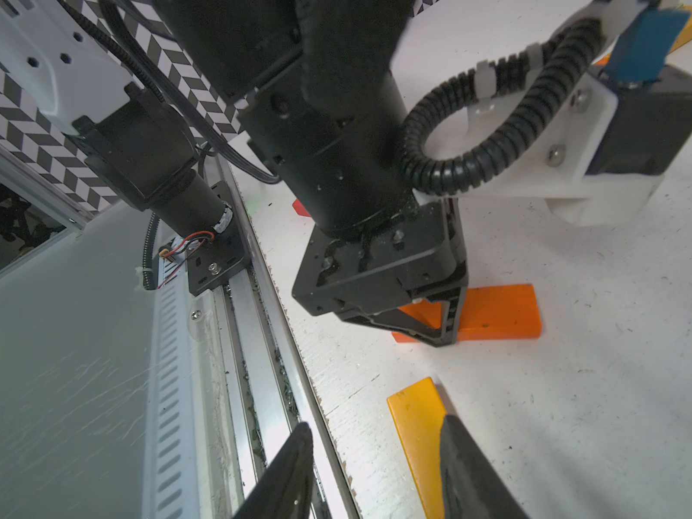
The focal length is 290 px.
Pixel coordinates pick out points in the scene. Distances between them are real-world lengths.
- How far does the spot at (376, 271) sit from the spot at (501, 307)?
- roughly 108 millimetres
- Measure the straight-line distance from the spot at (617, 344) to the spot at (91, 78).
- Close to 389 millimetres.
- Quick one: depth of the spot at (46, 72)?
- 218 millimetres.
